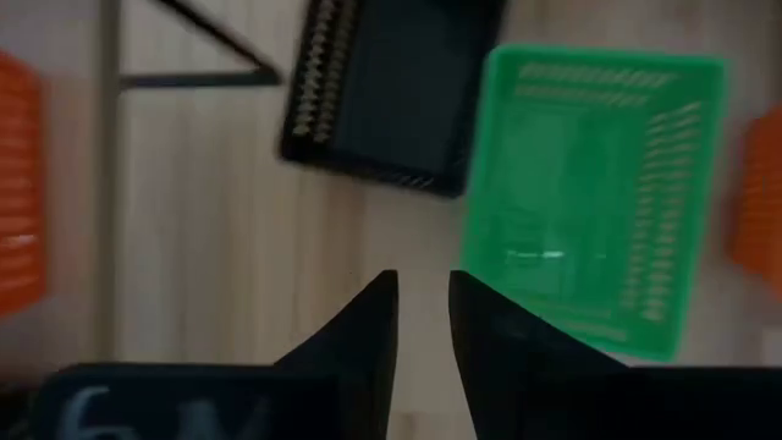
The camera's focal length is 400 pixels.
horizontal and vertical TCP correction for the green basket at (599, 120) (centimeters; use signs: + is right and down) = [11.9, -3.3]
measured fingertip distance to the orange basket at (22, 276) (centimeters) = 35.1
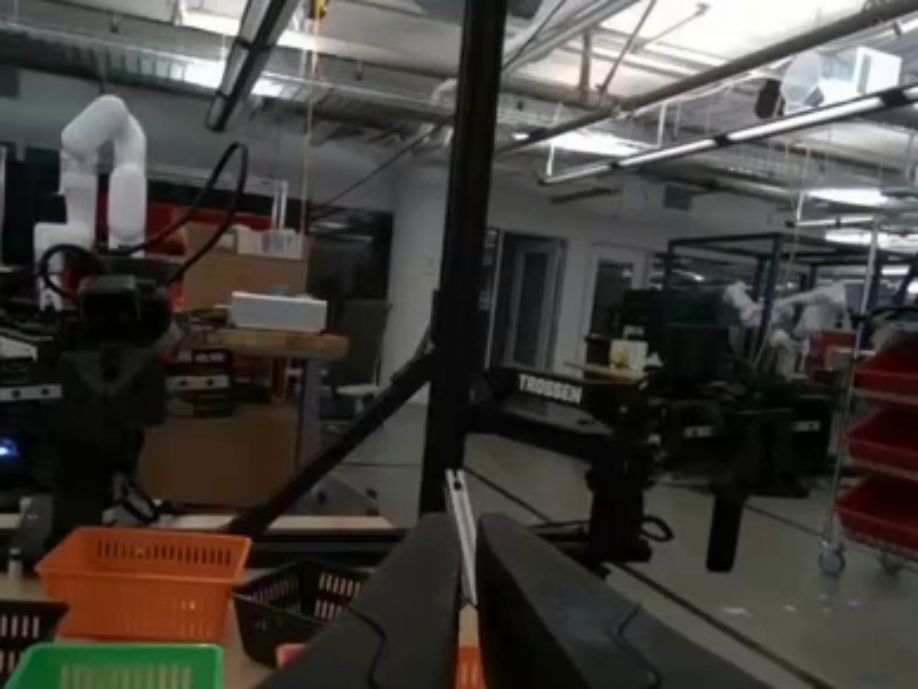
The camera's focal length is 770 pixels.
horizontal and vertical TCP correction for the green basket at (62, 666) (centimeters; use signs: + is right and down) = [-21.8, 23.6]
